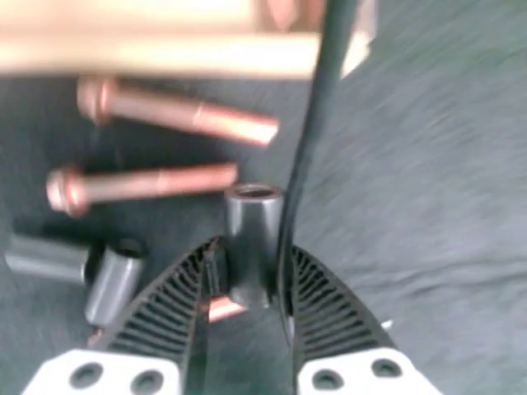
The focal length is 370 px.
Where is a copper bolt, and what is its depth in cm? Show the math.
Pixel: (103, 99)
Opposite edges: (77, 97), (278, 123)
Size in the image = sqrt((278 - 77)^2 + (123 - 97)^2) = 203 px
Actual size: about 7.4 cm
Distance = focal length * actual size / size in the image = 370 * 7.4 / 203 = 13.5 cm
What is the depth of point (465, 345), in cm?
15.9
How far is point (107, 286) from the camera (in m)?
0.15
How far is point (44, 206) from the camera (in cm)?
16.4
